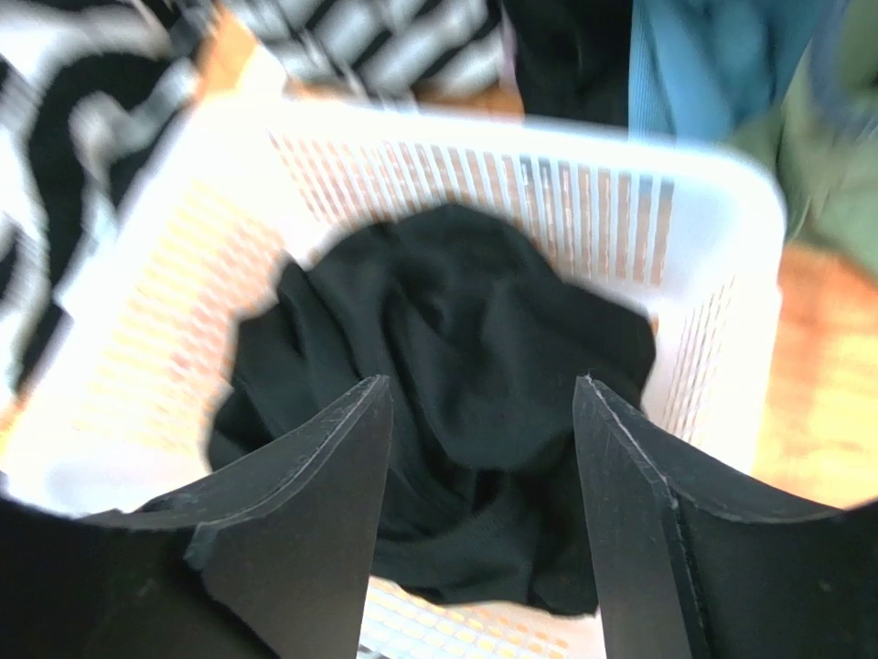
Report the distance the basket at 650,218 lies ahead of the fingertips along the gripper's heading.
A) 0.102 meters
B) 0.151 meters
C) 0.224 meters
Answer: B)
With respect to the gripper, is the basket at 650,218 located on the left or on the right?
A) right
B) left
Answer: A)
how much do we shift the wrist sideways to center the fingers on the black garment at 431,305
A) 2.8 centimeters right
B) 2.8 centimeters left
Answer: B)
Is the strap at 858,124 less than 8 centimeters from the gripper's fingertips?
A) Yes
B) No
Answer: B)
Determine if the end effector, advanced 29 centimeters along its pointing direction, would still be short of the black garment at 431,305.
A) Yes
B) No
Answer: B)
